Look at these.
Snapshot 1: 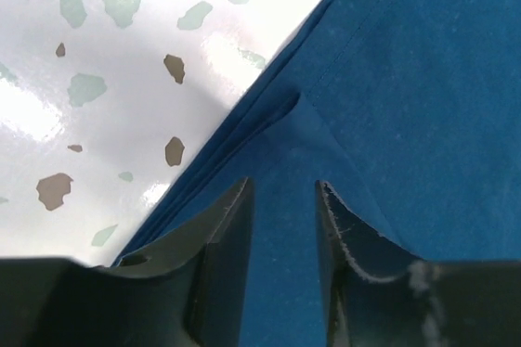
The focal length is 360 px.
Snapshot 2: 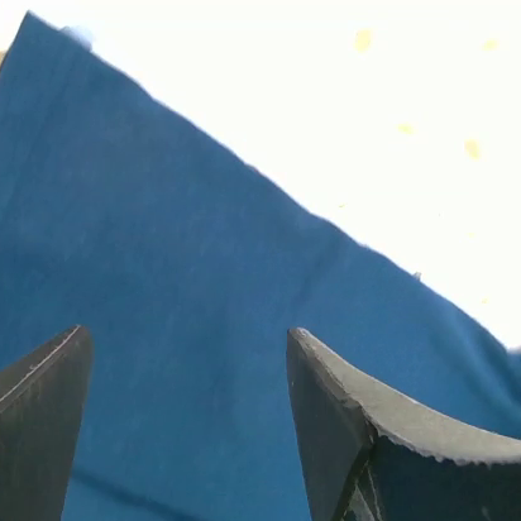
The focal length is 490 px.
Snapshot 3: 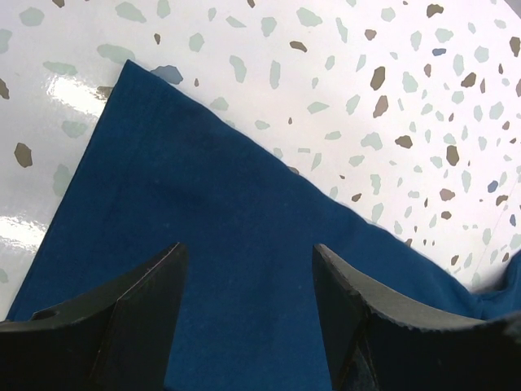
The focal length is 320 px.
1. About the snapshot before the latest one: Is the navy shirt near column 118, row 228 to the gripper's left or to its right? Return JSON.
{"estimate": "left"}
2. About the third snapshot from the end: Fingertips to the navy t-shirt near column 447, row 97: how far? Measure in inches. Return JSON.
{"estimate_in": 4.8}
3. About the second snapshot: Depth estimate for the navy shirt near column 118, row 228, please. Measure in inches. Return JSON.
{"estimate_in": 9.8}
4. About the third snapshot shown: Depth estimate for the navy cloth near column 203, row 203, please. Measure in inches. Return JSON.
{"estimate_in": 8.7}
